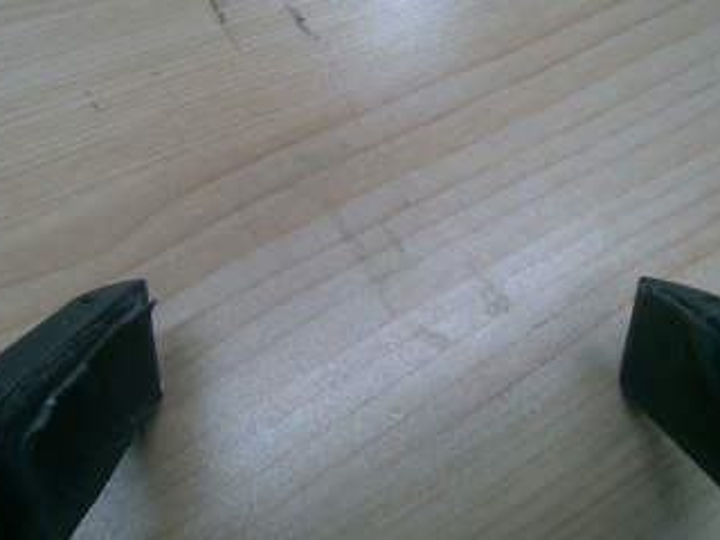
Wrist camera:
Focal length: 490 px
Looking through the camera, point (43,52) is about 0.137 m away.
Straight-line distance, the bare wooden tabletop at (367,169) to point (268,100): 0.035 m.
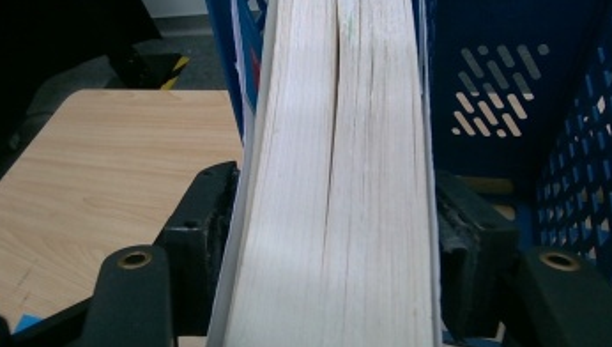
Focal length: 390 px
Looking through the camera, point (572,2) is about 0.206 m away.
Straight-line distance, point (183,280) to point (572,2): 0.238 m.
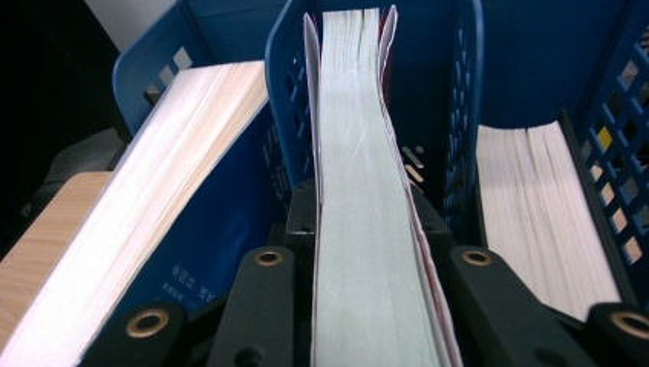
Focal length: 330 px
Looking through the camera, the book at (368,199) is about 0.083 m away.
Straight-line distance, point (61,191) to the book at (368,199): 0.664 m.
